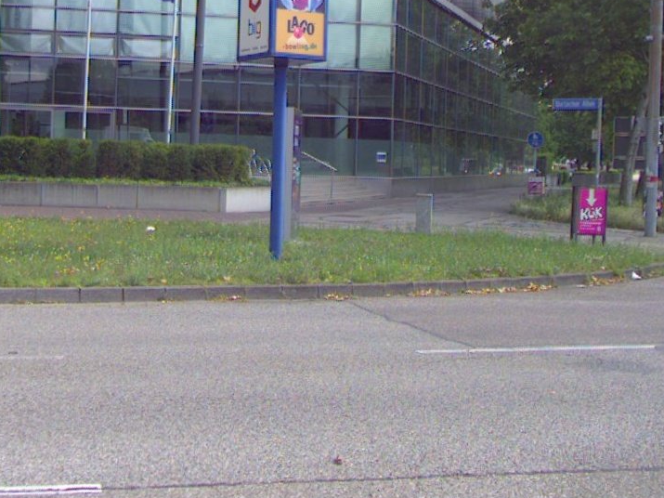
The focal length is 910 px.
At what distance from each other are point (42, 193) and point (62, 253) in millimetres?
9835

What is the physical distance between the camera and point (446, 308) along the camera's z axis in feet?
43.3

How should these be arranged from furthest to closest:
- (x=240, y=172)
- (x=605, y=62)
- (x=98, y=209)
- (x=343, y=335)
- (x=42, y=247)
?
(x=605, y=62) > (x=240, y=172) > (x=98, y=209) > (x=42, y=247) > (x=343, y=335)

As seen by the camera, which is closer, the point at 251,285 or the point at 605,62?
the point at 251,285

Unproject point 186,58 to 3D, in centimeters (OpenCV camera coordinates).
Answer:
(-620, -777, 3818)

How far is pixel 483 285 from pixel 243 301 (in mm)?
4268

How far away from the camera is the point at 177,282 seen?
11780mm

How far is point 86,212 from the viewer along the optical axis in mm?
24663

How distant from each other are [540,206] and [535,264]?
20.5 m

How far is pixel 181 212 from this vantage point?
25428 millimetres

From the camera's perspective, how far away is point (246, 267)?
14737mm

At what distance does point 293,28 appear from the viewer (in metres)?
14.5

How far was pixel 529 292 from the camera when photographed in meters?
14.6

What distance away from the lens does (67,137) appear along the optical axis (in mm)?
36859

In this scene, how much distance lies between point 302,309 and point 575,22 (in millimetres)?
25775

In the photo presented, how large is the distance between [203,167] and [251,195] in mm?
1609

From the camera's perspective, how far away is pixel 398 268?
15.7 metres

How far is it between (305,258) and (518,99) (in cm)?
2480

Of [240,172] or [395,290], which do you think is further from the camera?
[240,172]

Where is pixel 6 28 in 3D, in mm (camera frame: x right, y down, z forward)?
(-11224, -7286, 29971)

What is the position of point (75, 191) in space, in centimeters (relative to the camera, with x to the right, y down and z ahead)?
(-715, -149, 2484)

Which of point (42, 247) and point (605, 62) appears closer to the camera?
point (42, 247)

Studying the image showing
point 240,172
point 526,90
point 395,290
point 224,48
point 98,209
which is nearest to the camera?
point 395,290
